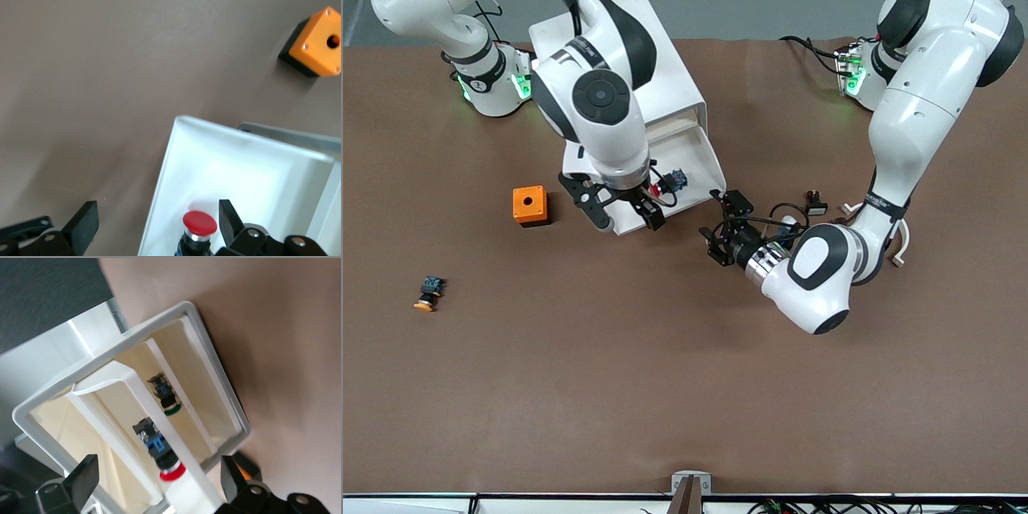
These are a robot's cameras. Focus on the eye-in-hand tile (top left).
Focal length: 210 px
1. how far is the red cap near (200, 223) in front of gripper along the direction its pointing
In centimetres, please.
approx. 5.6 centimetres
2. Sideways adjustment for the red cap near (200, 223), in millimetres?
42 millimetres right
